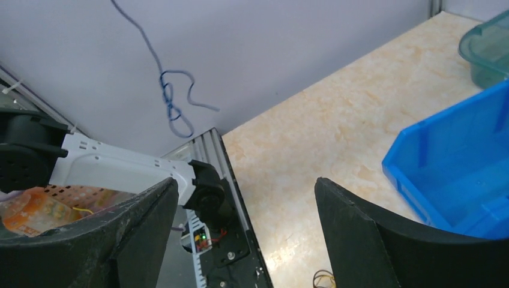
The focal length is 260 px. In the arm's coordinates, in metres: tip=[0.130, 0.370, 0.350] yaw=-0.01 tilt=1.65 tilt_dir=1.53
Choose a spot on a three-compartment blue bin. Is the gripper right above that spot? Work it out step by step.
Three-compartment blue bin: pixel (446, 162)
Going straight down, the gripper lands: below the picture
Error right in the picture ≈ 0.234 m
Error up in the picture ≈ 0.201 m
Picture right, in the arm's axes = (cos(yaw), sin(yaw)) = (cos(-0.01), sin(-0.01)) = (1.000, -0.010)
Picture up, in the arm's axes = (-sin(yaw), cos(yaw)) = (0.010, 1.000)
Move = error right × picture right + error up × picture up = 0.234 × (1.000, -0.010) + 0.201 × (0.010, 1.000) = (0.236, 0.199) m
Target = tip + move = (0.130, 0.370) + (0.236, 0.199) = (0.366, 0.569) m
Distance to move = √(0.236² + 0.199²) = 0.309 m
Lined up (within 0.02 m)? 0.309 ≥ 0.02, so no
